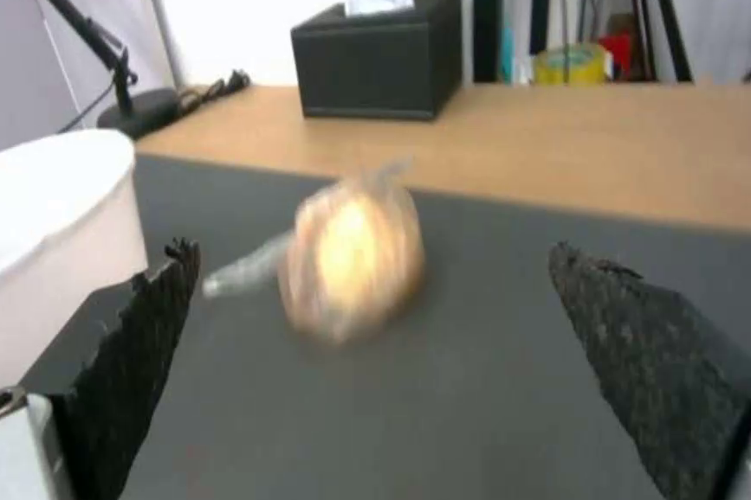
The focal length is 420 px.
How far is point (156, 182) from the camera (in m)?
0.541
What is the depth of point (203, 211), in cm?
46.0
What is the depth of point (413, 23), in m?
0.497
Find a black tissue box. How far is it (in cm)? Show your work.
Pixel: (391, 64)
Edge pixels: (297, 70), (462, 52)
Span in pixels = √((462 - 297)² + (70 - 52)²) = 166 px
Physical span ≈ 22.9 cm
Depth = focal length × physical span / span in pixels = 420 × 22.9 / 166 = 57.9 cm
